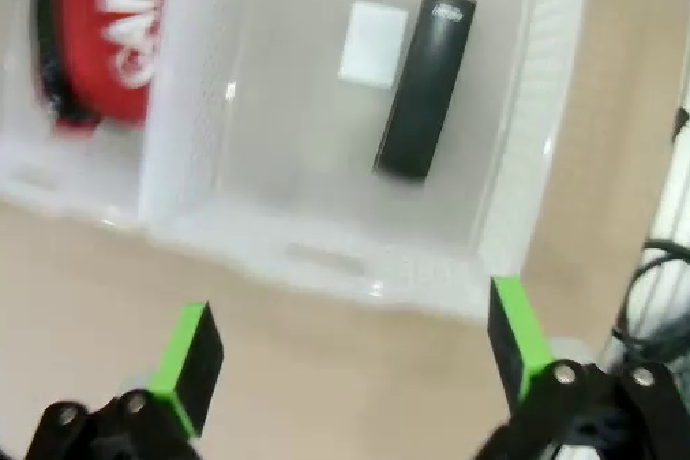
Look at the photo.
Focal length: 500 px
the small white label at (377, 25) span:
5.3 centimetres
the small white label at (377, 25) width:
3.6 centimetres
